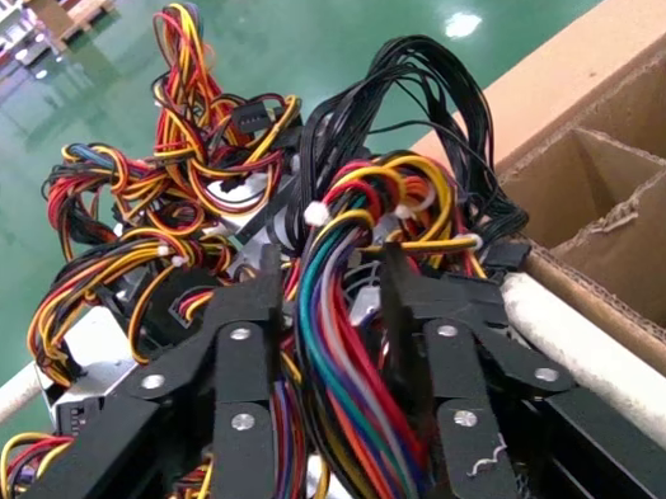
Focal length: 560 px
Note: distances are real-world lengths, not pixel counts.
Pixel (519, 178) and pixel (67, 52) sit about 218 inches from each other.
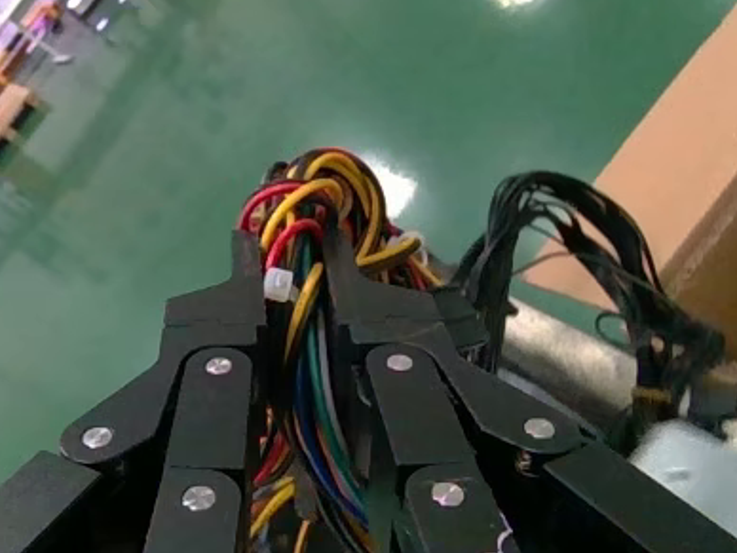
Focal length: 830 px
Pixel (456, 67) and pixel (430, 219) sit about 24 inches from each other.
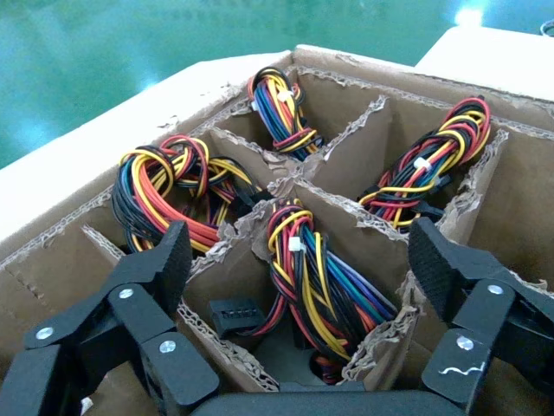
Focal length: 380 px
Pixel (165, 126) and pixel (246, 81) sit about 3 inches from each other.
